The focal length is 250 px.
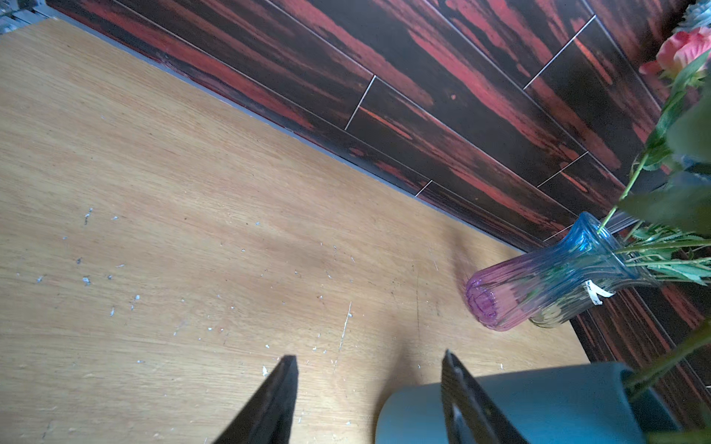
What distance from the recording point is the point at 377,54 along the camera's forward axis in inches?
14.69

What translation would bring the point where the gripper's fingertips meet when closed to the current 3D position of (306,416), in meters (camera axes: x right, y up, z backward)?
(-0.055, -0.118, -0.139)

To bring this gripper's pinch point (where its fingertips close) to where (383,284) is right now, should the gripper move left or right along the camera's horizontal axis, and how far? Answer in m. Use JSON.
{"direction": "right", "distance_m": 0.029}

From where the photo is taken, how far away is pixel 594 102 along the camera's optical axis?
43.1cm

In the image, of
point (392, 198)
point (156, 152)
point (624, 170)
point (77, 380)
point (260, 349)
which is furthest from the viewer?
point (624, 170)

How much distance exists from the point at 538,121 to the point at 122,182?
2.024 ft

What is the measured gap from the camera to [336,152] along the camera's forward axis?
1.623 feet

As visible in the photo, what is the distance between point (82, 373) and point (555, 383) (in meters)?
0.33

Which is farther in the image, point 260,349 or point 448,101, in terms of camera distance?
point 448,101

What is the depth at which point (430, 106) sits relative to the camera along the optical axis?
0.43 metres

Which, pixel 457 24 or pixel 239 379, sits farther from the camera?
pixel 457 24

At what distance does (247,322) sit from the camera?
0.25 metres

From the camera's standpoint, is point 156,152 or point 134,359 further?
point 156,152

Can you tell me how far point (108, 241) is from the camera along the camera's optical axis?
0.738ft

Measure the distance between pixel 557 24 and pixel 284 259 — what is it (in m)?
0.48

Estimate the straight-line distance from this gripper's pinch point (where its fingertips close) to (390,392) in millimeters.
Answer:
237

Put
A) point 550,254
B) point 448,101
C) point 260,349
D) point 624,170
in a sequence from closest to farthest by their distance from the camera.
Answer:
point 260,349 < point 550,254 < point 448,101 < point 624,170

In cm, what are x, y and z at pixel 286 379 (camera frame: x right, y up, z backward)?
(-2.5, -4.7, -8.0)

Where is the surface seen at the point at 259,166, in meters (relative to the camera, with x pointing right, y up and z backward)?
(-0.153, 0.080, -0.364)

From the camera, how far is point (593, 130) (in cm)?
46.9

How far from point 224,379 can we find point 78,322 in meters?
0.12

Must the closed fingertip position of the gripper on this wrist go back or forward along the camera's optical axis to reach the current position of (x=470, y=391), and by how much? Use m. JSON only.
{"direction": "back", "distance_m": 0.022}

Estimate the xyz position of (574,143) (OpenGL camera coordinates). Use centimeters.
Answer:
(41.3, 15.1, -48.9)

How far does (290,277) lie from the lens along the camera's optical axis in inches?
11.84

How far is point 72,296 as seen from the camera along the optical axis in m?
0.19

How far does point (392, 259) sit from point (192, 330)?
278 mm

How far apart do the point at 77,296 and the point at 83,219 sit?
0.07 meters
